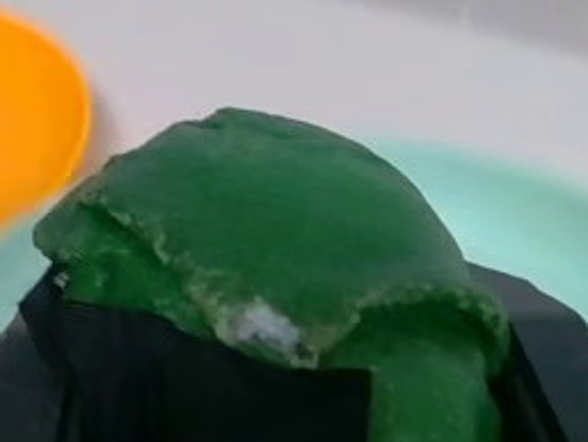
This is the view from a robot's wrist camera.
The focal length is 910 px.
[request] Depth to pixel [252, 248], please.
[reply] approx. 65 millimeters
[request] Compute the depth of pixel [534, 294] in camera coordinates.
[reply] approx. 79 millimeters
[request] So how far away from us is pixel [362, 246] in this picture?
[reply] approx. 67 millimeters
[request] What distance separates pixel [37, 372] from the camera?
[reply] approx. 68 millimeters
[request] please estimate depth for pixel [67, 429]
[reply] approx. 64 millimeters
